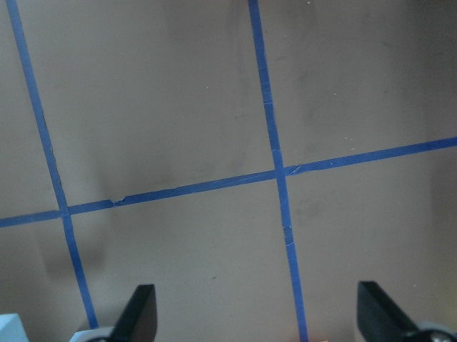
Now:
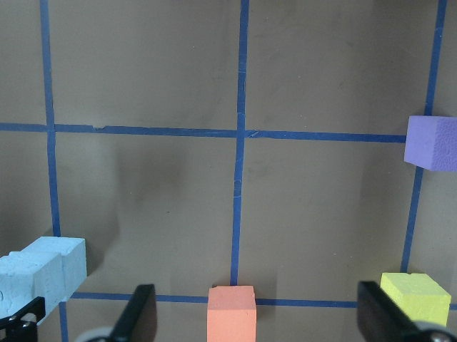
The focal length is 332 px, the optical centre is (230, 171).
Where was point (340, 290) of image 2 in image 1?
[429, 324]
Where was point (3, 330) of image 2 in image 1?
out of view
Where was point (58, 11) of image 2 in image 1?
[46, 80]
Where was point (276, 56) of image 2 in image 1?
[304, 77]
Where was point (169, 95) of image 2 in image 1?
[190, 147]
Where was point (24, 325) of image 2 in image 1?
out of view
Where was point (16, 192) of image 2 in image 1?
[40, 290]
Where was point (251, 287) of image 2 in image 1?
[325, 341]
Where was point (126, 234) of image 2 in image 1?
[172, 311]
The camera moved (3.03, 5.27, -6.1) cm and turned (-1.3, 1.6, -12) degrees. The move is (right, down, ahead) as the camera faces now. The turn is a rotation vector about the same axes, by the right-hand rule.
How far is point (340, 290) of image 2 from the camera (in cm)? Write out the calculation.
Same point in image 1: (429, 324)
Lens distortion: small
With the camera's turn undone = (429, 324) rotated by (1.3, -1.6, 12) degrees = (380, 349)
Parallax in y = 349 − 290 = 59 px
Pixels from centre = 349 − 171 = 178 px
Depth = (focal length × move down − pixels from centre × move ahead) / parallax = (332 × 5.27 − 178 × (-6.1)) / 59 = (1749.64 − (-1085.8)) / 59 = 2835.44 / 59 = 48.1 cm
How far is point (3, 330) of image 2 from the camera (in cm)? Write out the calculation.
Same point in image 1: out of view, so can't triangulate
Estimated depth ≈ 28.2 cm
